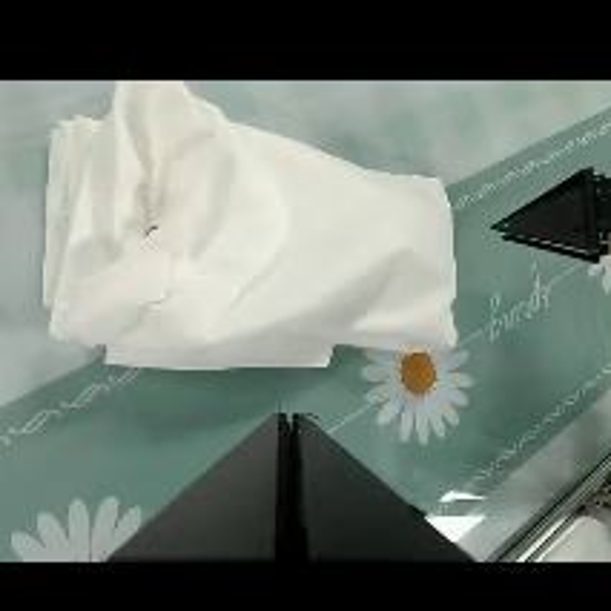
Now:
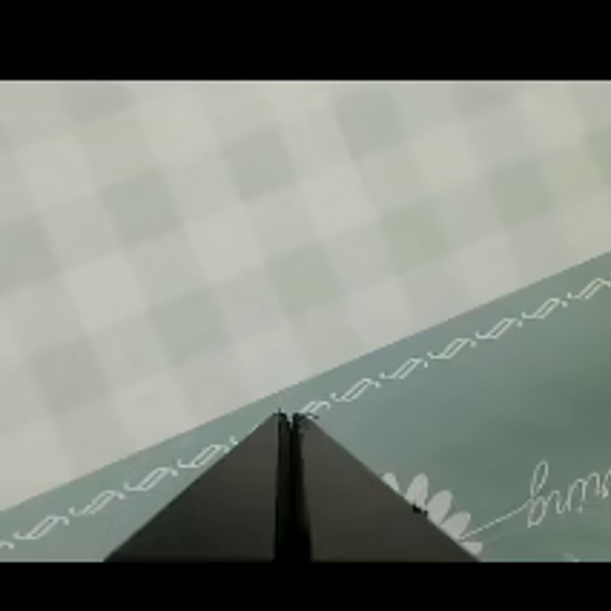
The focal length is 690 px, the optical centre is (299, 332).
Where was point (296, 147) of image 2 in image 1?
out of view
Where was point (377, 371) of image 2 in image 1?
[56, 400]
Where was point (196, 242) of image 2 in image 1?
out of view
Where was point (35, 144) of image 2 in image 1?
out of view
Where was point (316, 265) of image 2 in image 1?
out of view
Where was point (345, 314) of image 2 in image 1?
[17, 345]
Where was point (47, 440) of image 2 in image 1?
out of view
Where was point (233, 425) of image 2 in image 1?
out of view
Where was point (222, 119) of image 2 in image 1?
out of view
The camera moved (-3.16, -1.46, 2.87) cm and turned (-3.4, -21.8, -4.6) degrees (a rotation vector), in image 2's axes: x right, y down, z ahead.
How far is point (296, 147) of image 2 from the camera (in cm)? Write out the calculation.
Same point in image 1: out of view, so can't triangulate
Depth by eye ≈ 42.9 cm
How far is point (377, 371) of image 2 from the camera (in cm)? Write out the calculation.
Same point in image 1: (56, 400)
Lens distortion: small
Without the rotation = (56, 400) rotated by (3.4, 21.8, 4.6) degrees = (325, 347)
Shift in x = 325 - 377 = -52 px
Pixels from centre = 325 - 299 = 26 px
Depth = (focal length * move right - pixels from centre * move ahead) / shift = (690 * (-3.16) - 26 * 2.87) / (-52) = (-2180.4 - 74.62) / (-52) = -2255.02 / (-52) = 43.4 cm
